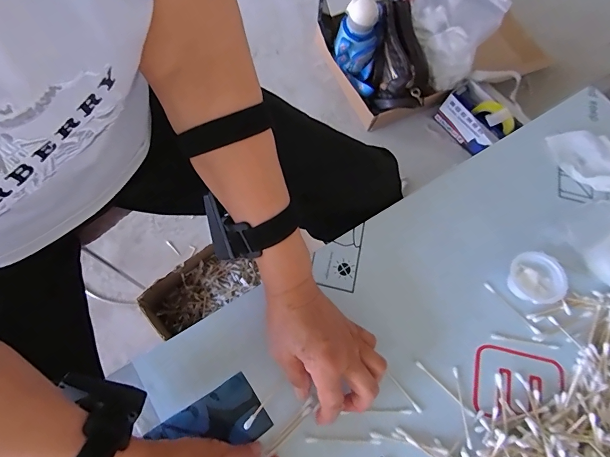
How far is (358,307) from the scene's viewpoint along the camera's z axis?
41.2 cm

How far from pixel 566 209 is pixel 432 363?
245 millimetres

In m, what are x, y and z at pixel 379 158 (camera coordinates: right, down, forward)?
(0.090, -0.085, 0.472)

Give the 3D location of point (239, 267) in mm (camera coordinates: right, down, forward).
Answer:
(-135, 80, 767)

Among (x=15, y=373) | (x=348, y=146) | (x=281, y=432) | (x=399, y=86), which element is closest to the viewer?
(x=15, y=373)

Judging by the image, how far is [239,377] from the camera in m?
0.378

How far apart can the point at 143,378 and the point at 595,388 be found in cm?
44.5

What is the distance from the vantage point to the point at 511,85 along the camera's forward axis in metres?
1.039

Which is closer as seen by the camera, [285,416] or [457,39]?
[285,416]

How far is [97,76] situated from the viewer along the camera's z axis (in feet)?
0.613

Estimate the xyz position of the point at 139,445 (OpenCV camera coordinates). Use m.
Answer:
(-0.124, 0.162, 0.276)

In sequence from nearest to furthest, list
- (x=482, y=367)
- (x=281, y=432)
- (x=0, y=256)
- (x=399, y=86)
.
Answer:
(x=0, y=256), (x=281, y=432), (x=482, y=367), (x=399, y=86)

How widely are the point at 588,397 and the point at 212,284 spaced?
587 mm

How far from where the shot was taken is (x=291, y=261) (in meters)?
0.333

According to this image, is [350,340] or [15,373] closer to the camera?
[15,373]

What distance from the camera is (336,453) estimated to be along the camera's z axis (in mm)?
367

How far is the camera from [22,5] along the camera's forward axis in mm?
143

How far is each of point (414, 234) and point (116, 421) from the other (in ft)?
1.151

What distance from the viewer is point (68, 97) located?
0.581ft

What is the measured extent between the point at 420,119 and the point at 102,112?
977 millimetres

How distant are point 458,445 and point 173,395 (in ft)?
0.911

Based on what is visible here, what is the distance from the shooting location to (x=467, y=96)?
972 mm

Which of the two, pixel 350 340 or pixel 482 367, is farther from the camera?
pixel 482 367
